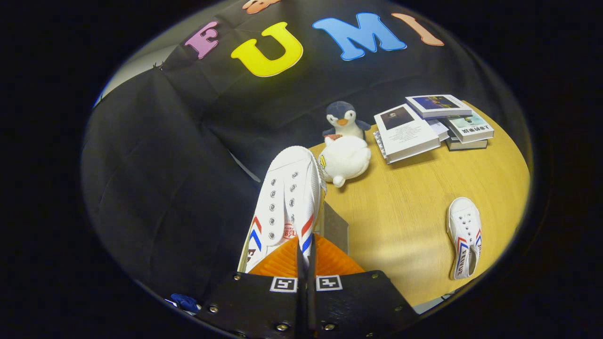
**Cropping away the upper part of the picture bit by bit, which of the white canvas shoe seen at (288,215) or the penguin plush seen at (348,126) is the last to remain?
1. the white canvas shoe
2. the penguin plush**
1. the white canvas shoe

**A graduated filter darkens the photo progressively toward its bottom edge. Which of the white canvas shoe or the penguin plush gets darkened more?
1. the penguin plush
2. the white canvas shoe**
2. the white canvas shoe

